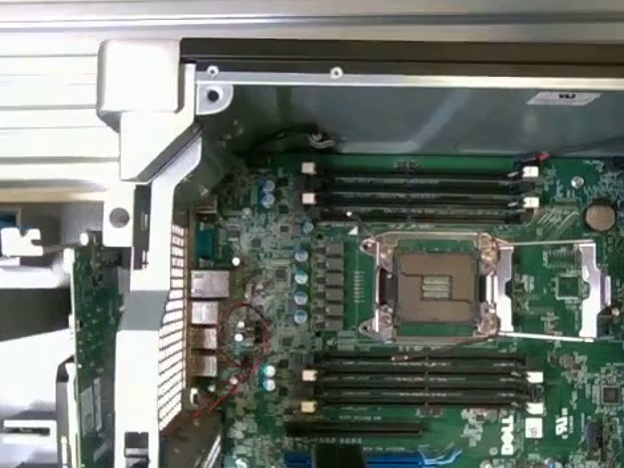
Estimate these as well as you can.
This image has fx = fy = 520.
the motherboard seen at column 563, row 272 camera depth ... 363 mm
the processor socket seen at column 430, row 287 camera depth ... 357 mm
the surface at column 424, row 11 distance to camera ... 393 mm
